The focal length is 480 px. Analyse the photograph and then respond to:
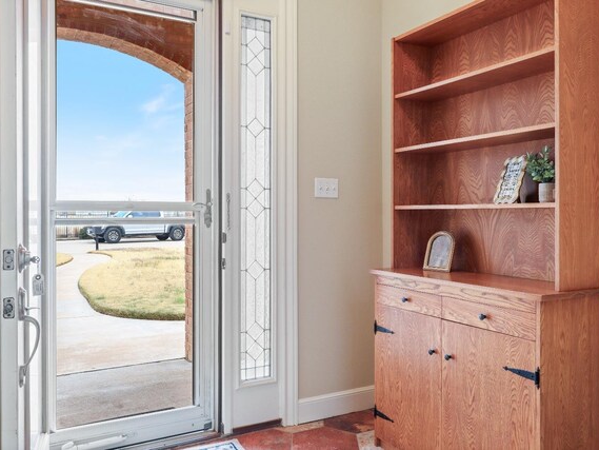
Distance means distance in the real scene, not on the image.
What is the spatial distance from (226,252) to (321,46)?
4.31 ft

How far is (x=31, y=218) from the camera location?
1.83 metres

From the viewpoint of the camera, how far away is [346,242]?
289 cm

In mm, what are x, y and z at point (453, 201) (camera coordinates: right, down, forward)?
(812, -122, 2549)

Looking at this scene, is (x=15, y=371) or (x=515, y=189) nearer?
(x=15, y=371)

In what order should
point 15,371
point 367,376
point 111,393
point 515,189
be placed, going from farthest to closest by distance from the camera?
1. point 367,376
2. point 111,393
3. point 515,189
4. point 15,371

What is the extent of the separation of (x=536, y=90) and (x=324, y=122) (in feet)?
3.70

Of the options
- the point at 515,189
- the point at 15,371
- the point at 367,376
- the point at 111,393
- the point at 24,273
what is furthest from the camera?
the point at 367,376

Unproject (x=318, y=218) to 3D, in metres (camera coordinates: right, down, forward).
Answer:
(0.11, -0.04, 2.80)

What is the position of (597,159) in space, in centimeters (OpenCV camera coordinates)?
(113, -25, 184)

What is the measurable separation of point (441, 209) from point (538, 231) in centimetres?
48

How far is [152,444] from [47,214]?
127 centimetres

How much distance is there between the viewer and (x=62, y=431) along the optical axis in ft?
7.60

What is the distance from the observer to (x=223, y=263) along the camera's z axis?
2582mm

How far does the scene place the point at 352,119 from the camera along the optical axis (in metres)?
2.91

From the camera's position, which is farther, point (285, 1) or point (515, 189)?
point (285, 1)

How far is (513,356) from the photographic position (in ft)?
5.84

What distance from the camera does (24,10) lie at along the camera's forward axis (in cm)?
172

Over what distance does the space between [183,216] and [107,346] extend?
30.5 inches

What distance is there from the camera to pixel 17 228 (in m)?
1.42

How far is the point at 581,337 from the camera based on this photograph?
1784 mm

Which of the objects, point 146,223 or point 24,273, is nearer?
point 24,273

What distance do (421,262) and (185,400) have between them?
1498 millimetres
